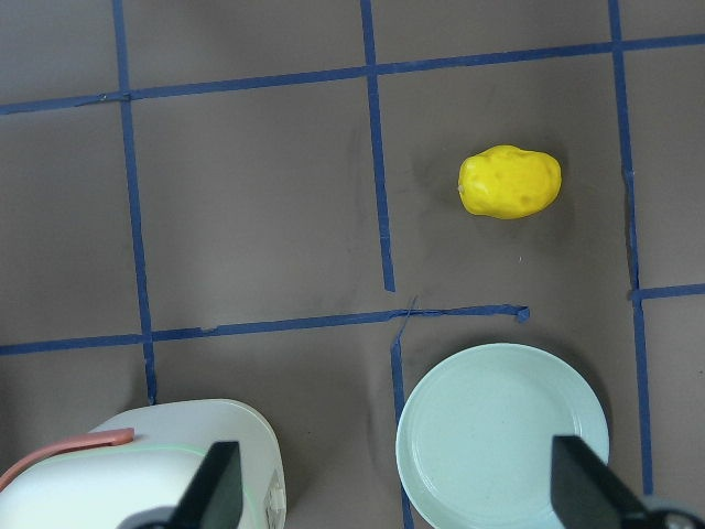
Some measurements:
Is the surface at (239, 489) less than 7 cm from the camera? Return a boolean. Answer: false
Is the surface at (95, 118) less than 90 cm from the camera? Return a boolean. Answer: true
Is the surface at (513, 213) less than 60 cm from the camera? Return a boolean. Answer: true
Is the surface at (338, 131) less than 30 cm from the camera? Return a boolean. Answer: false
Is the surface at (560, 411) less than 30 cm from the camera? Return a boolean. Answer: false
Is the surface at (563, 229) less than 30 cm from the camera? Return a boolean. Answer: false
